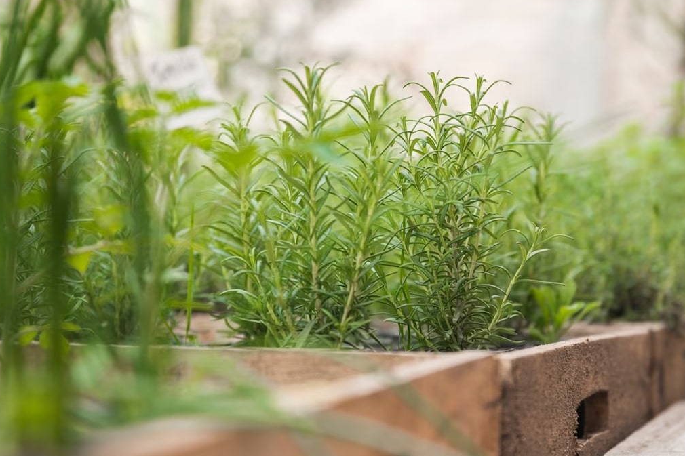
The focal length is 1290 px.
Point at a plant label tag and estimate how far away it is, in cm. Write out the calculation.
Position in the image: (185, 85)
Edges: (160, 53), (212, 120)
Apparent size = √((212 − 160)² + (120 − 53)²) = 85 px
Physical size ≈ 9.2 cm
Depth = focal length × physical size ÷ apparent size = 1290 × 9.2 ÷ 85 = 139.6 cm
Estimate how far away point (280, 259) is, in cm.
99.6
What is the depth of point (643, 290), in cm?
140.3
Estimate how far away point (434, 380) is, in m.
0.832
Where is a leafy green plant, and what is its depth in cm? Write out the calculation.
Position in the image: (372, 221)
Edges: (226, 218), (543, 232)
Apparent size = √((543 − 226)² + (232 − 218)²) = 317 px
Physical size ≈ 24.7 cm
Depth = focal length × physical size ÷ apparent size = 1290 × 24.7 ÷ 317 = 100.5 cm
